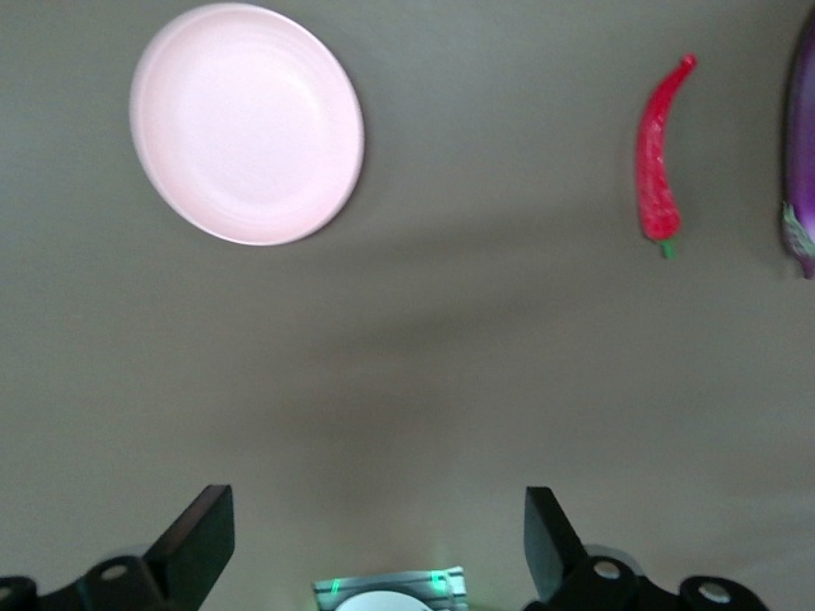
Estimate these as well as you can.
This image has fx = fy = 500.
The red chili pepper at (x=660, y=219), left or right of the fingertips, and how much, in cm?
=> Right: 24.1 cm
Estimate how far from the lens the red chili pepper is. I need it in cm.
=> 45.7 cm
51 cm forward along the gripper axis — would that still leave it short of the pink plate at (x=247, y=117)?
=> No
